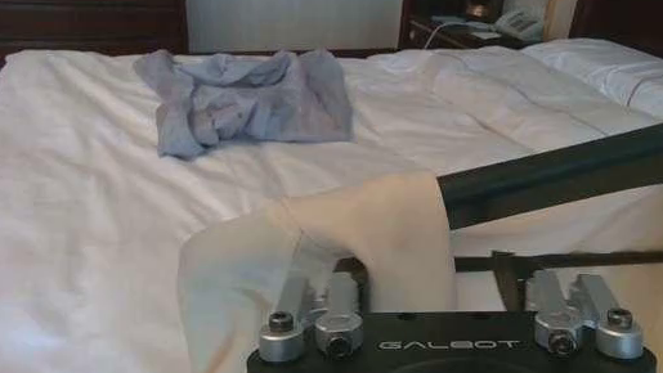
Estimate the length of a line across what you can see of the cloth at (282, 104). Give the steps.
Actual span ≈ 42.2 cm
Edge pixels: (161, 104), (349, 104)
Apparent span = 349 - 161 = 188 px
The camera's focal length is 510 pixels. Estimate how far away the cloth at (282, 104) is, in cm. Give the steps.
Distance = focal length × actual span / apparent span = 510 × 42.2 / 188 = 114.5 cm
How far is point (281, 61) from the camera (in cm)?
122.6
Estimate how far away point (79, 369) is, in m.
0.512
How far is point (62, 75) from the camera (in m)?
1.218
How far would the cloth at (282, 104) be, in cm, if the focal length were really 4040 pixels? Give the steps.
Distance = focal length × actual span / apparent span = 4040 × 42.2 / 188 = 906.9 cm
